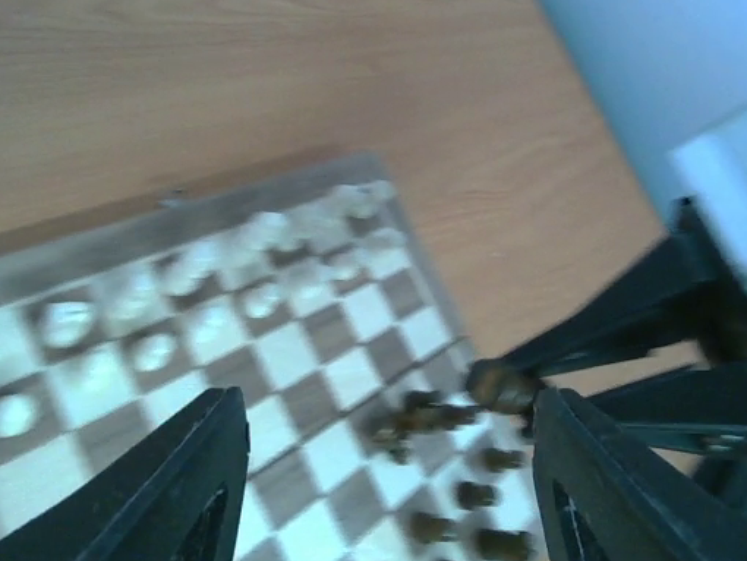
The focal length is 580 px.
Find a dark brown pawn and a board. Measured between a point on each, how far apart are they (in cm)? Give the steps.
Dark brown pawn: at (429, 529), depth ≈ 31.2 cm
Board: at (322, 361), depth ≈ 32.4 cm
Gap in the image plane ≈ 10.8 cm
Depth gap = 32.4 − 31.2 = 1.2 cm
Distance = √(gap in the image plane² + depth gap²) = √(10.8² + 1.2²) = 10.9 cm
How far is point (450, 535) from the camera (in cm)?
32.0
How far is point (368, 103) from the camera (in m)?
0.457
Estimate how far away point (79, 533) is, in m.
0.053
